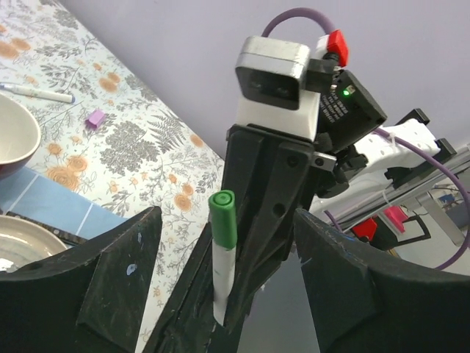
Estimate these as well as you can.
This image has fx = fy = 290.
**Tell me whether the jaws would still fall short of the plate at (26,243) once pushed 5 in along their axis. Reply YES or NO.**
NO

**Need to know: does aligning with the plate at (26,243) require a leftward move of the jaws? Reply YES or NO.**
YES

